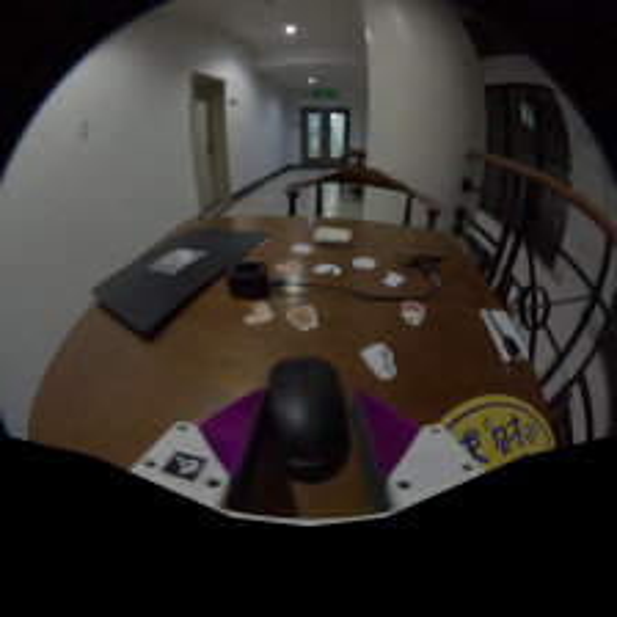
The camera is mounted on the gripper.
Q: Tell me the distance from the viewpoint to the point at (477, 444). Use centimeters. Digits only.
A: 14.7
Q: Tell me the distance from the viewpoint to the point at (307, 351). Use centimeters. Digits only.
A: 24.6
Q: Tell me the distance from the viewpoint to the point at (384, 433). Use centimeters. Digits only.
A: 9.8
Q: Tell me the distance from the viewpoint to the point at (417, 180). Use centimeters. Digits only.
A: 115.3
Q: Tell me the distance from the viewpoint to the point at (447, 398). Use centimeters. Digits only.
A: 19.3
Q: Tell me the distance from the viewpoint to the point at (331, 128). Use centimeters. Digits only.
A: 507.1
